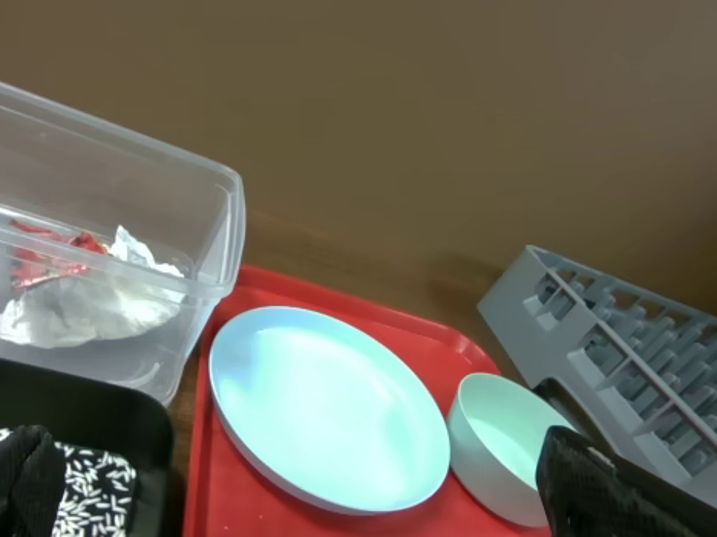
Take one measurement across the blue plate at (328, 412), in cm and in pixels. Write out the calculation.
True size ≈ 18.0 cm
Edge pixels: (216, 339), (439, 488)
Size in pixels = √((439 - 216)² + (488 - 339)²) = 268 px
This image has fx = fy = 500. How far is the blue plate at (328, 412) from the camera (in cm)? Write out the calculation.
Distance = focal length × true size / size in pixels = 500 × 18.0 / 268 = 33.6 cm
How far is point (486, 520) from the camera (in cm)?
33.8
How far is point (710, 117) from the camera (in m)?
0.623
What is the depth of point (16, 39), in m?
0.498
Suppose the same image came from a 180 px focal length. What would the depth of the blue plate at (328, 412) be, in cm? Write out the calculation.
Distance = focal length × true size / size in pixels = 180 × 18.0 / 268 = 12.1 cm
